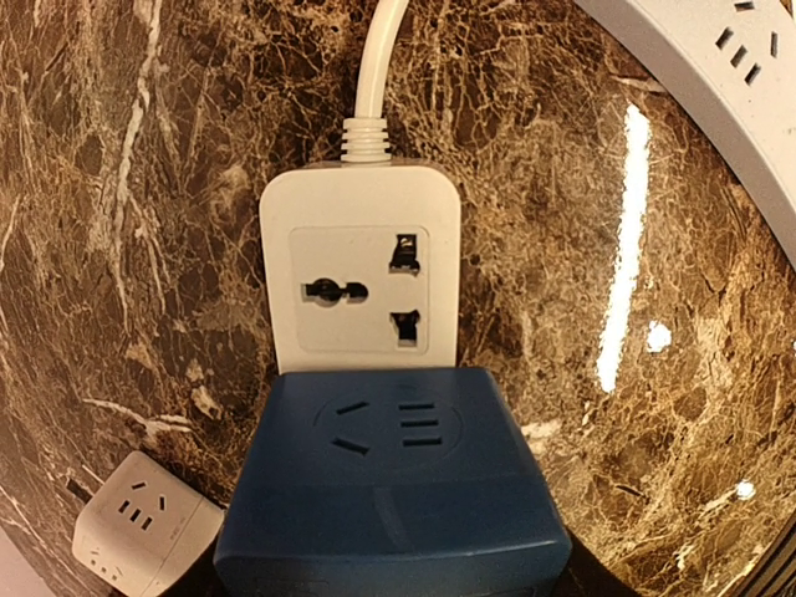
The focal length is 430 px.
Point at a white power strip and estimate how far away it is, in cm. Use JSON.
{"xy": [723, 55], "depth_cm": 7.3}
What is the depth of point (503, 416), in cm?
9.0
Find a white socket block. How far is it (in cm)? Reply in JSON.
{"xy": [336, 223], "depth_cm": 10.0}
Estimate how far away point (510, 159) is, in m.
0.118
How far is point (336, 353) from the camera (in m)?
0.112
